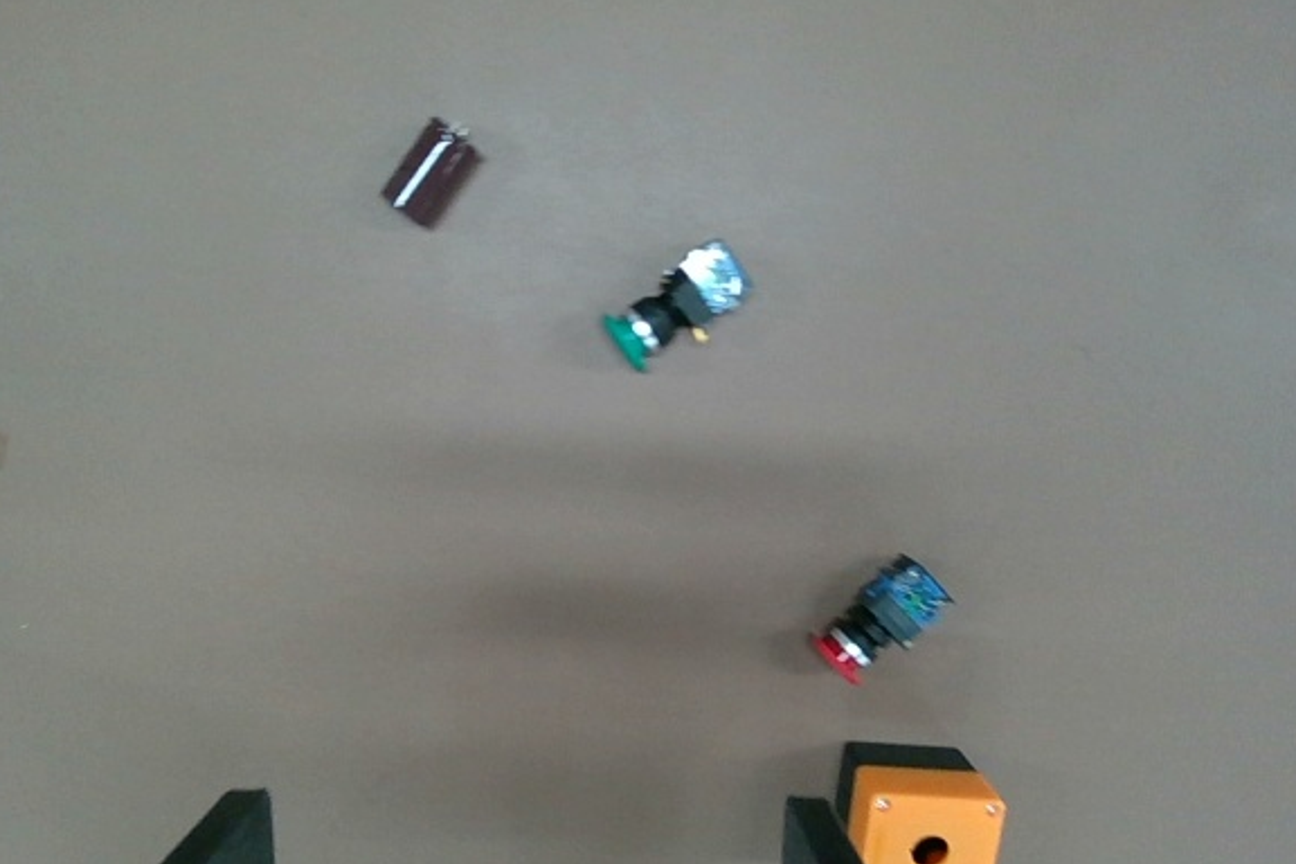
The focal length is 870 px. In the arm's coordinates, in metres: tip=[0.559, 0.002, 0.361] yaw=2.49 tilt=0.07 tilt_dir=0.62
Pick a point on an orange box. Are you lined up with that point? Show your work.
Orange box: pixel (925, 826)
Where the gripper would land: (581, 486)
Gap right in the picture ≈ 0.196 m
Gap up in the picture ≈ -0.190 m
Picture right, in the arm's axes = (cos(yaw), sin(yaw)) = (cos(2.49), sin(2.49)) = (-0.795, 0.606)
Picture up, in the arm's axes = (-sin(yaw), cos(yaw)) = (-0.606, -0.795)
Move = gap right * picture right + gap up * picture up = 0.196 * (-0.795, 0.606) + (-0.190) * (-0.606, -0.795) = (-0.041, 0.270) m
New position = tip + move = (0.559, 0.002) + (-0.041, 0.270) = (0.518, 0.272) m
Length of the move = sqrt((-0.041)^2 + 0.270^2) = 0.273 m
Lined up (within 0.02 m)? 0.273 >= 0.02, so no
